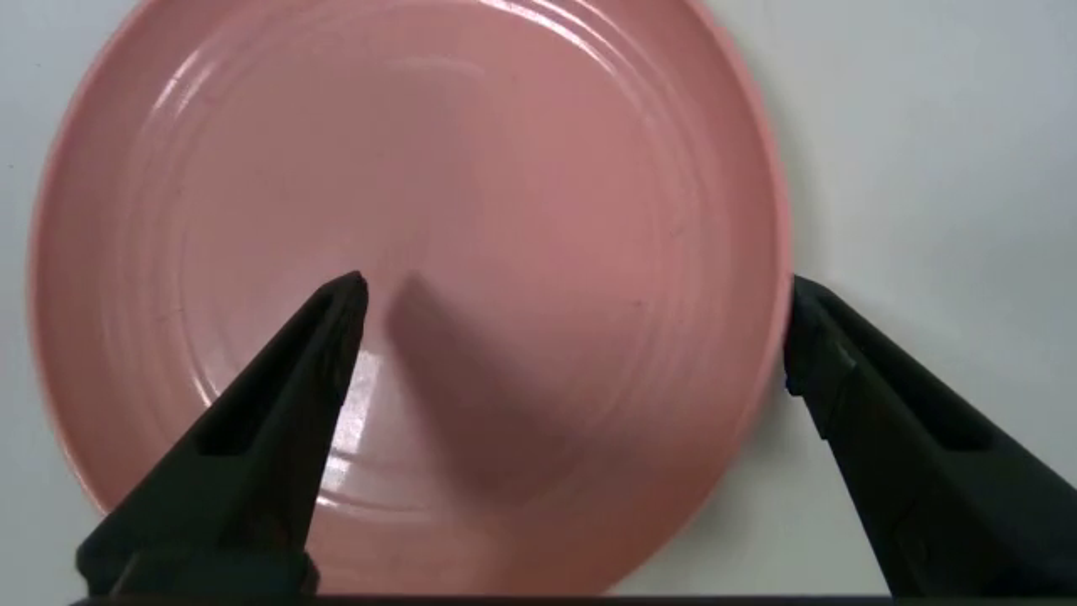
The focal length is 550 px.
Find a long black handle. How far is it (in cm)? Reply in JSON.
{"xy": [966, 507], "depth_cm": 6.8}
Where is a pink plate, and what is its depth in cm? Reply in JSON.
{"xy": [502, 152], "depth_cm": 13.5}
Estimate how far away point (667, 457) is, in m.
0.120
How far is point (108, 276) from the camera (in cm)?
14.1
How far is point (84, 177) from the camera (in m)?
0.137
